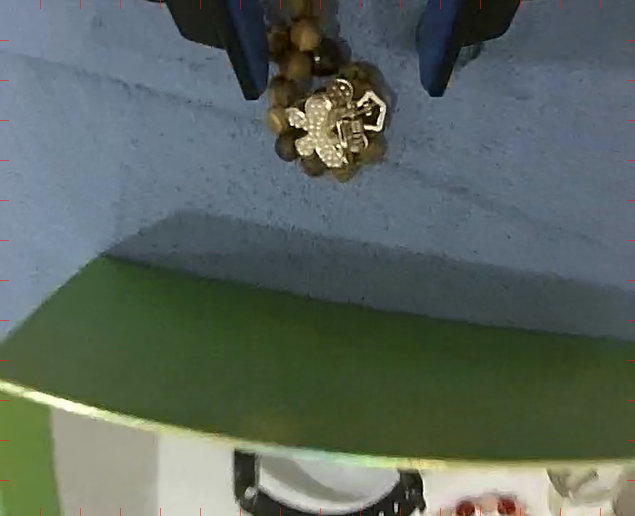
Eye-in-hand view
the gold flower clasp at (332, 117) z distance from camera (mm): 125
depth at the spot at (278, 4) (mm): 128
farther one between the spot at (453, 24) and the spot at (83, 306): spot at (83, 306)
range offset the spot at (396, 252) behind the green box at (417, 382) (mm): 34
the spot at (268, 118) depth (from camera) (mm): 135
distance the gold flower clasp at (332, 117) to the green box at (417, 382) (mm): 68
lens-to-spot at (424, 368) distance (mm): 128
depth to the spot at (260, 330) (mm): 131
